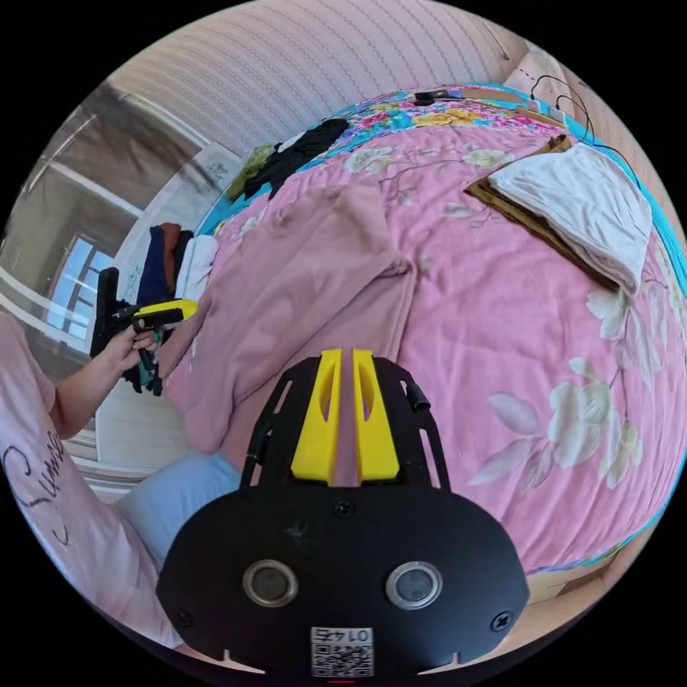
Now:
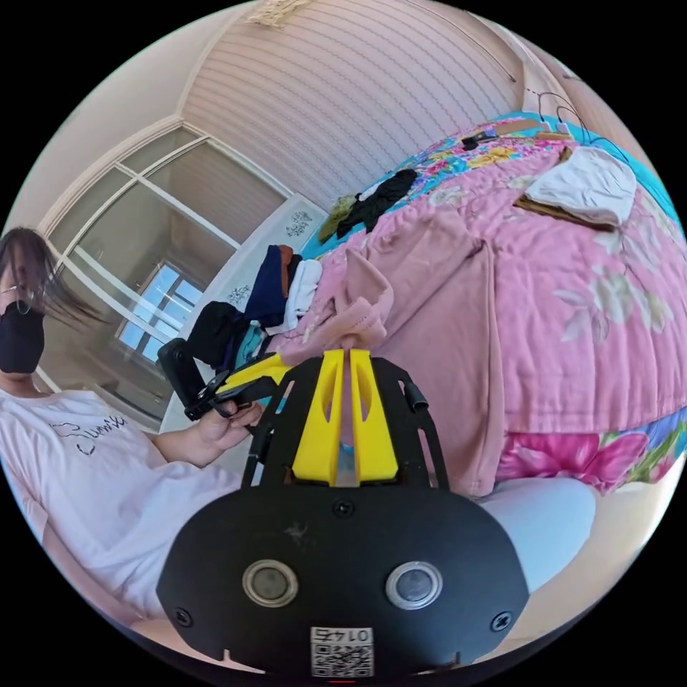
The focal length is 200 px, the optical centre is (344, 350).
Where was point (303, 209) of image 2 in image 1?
[219, 160]
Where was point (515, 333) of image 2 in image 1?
hidden
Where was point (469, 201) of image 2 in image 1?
[397, 172]
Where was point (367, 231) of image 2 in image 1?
[270, 196]
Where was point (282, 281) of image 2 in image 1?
[166, 270]
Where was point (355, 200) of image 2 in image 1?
[273, 151]
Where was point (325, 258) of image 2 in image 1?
[225, 228]
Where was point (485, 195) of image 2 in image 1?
[424, 167]
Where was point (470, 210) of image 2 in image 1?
[396, 186]
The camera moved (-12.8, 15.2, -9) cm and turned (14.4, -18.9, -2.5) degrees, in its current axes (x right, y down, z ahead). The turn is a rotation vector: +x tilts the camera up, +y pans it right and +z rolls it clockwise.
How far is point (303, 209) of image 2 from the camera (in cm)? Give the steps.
Same point in image 1: (219, 160)
Lens distortion: too large to triangulate
Depth ≈ 173.1 cm
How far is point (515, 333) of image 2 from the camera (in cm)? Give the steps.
Same point in image 1: hidden, so can't triangulate
Depth ≈ 19.8 cm
